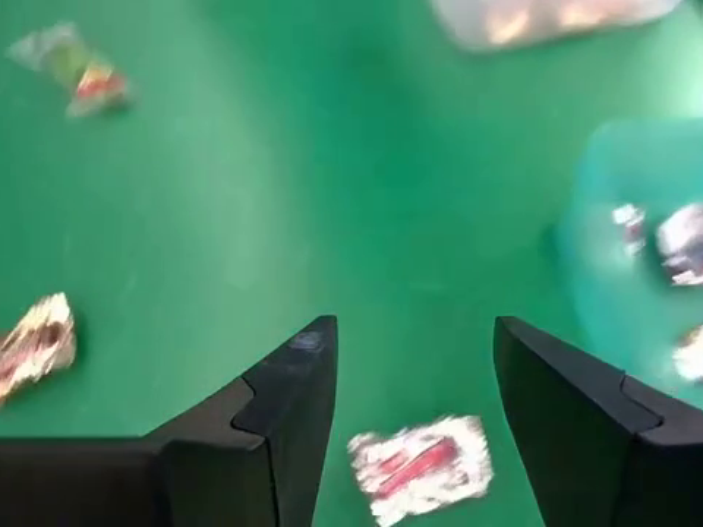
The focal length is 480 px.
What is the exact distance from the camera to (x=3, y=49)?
0.296 metres

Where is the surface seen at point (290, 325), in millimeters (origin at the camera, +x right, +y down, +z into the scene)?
(-28, 29, 224)

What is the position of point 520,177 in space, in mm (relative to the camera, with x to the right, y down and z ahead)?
(95, -48, 261)

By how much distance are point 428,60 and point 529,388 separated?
0.853 ft

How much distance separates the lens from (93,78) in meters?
0.287

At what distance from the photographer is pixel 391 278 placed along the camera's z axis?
234 millimetres

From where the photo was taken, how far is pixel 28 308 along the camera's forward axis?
0.740 feet

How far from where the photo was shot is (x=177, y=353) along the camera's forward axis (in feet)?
0.715

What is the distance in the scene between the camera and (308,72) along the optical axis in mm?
291

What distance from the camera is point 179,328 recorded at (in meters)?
0.223

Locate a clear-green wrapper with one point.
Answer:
[72,65]

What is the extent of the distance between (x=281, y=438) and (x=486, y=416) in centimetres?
16.7

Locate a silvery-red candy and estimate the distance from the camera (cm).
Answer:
(421, 461), 19.2 cm

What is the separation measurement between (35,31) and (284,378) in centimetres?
33.2

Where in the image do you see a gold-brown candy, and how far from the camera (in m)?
[12, 350], 0.211 m

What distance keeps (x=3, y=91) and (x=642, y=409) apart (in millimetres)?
342

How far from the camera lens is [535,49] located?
0.304 m

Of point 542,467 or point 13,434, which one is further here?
point 13,434

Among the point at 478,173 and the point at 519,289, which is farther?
the point at 478,173

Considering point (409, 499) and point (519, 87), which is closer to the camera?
point (409, 499)
